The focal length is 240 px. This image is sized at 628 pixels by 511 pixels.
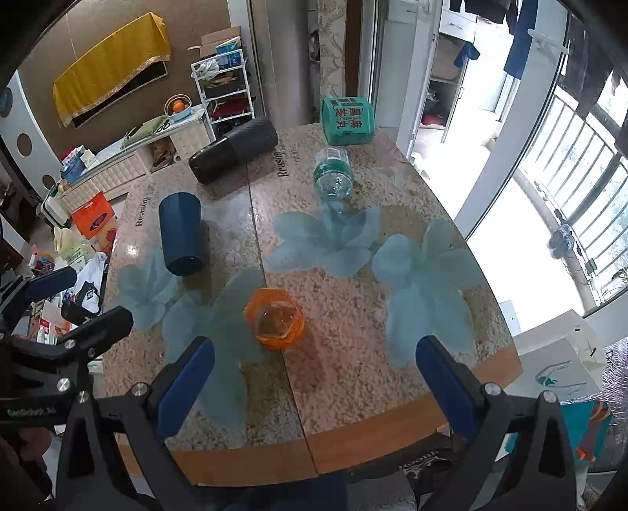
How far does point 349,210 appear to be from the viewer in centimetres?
38.0

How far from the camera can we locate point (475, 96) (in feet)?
4.36

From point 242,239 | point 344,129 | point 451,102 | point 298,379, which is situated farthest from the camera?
point 451,102

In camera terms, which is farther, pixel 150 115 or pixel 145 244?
pixel 150 115

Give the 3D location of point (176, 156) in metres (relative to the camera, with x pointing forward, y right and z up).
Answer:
(1.493, -1.092, 0.866)

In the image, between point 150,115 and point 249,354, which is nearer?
point 249,354

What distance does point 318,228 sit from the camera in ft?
1.20

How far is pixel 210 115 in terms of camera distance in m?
1.31

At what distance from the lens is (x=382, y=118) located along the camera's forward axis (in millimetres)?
1463

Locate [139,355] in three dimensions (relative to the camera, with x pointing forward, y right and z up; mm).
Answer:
(274, -269, -131)

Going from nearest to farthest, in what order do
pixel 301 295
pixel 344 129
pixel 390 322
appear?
1. pixel 390 322
2. pixel 301 295
3. pixel 344 129

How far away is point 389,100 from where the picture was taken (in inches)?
51.96

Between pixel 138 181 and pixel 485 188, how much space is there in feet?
3.21

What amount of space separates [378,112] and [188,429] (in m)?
1.87

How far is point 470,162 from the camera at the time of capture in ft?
5.33

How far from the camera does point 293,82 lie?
120.4cm

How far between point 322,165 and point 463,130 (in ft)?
6.91

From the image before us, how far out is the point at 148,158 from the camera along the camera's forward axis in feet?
4.71

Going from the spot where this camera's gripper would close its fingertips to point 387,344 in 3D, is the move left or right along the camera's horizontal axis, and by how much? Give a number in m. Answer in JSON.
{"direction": "right", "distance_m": 0.087}

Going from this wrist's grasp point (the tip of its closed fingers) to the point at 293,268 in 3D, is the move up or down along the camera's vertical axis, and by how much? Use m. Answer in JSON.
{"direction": "up", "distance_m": 0.036}

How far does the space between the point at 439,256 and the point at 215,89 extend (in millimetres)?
1588

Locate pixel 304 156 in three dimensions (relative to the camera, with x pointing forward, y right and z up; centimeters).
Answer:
(45.3, -2.6, 22.7)

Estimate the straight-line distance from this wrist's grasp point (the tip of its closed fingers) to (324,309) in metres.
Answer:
0.18

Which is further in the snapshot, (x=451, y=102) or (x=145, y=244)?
(x=451, y=102)

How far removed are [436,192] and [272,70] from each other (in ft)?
4.38

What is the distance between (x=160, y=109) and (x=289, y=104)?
1.10 meters

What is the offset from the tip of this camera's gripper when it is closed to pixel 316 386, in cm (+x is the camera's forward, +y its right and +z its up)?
(13.0, -0.2, -10.3)
